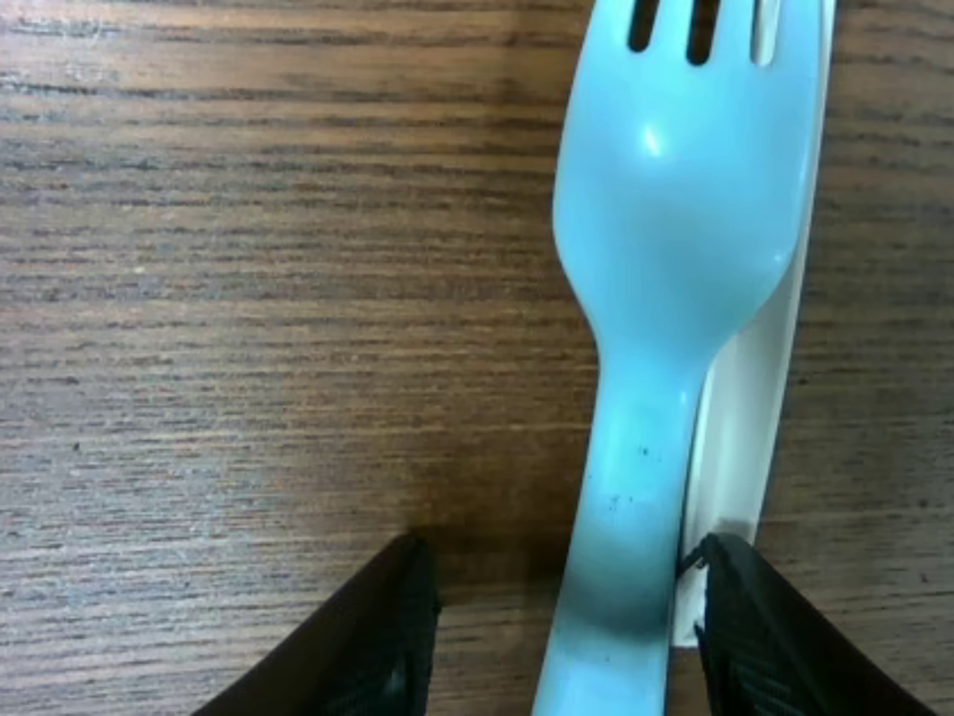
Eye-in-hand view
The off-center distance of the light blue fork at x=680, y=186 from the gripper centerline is 1.2 cm to the right.
